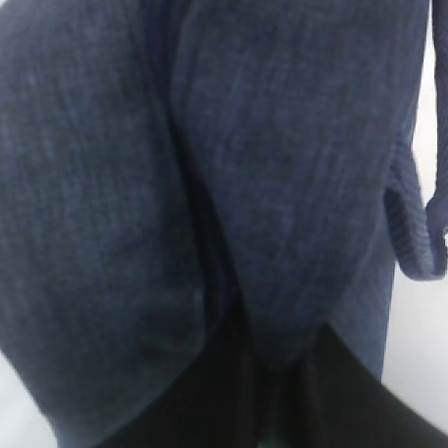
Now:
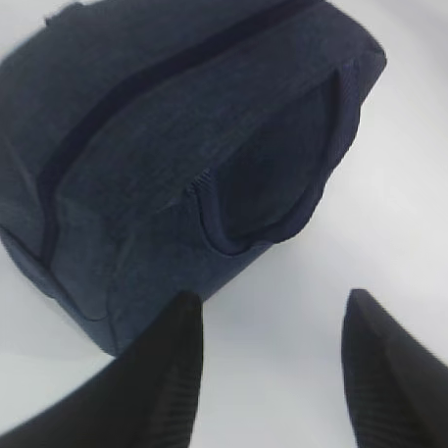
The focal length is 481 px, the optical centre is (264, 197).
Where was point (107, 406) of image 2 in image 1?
on the gripper
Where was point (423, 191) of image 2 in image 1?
out of view
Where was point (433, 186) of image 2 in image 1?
out of view
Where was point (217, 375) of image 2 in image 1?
out of view
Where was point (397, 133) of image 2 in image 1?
out of view
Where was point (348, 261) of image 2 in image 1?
out of view
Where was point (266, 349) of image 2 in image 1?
out of view
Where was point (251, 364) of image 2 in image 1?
out of view
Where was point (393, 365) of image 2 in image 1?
on the gripper
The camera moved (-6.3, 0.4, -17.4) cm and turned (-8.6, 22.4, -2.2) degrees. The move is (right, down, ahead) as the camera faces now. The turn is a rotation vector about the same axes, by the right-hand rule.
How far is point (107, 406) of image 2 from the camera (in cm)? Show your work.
Match in image 1: it moves with the camera, so can't triangulate
Estimated depth ≈ 7.2 cm
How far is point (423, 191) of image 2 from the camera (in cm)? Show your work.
Match in image 1: out of view, so can't triangulate
Estimated depth ≈ 52.0 cm
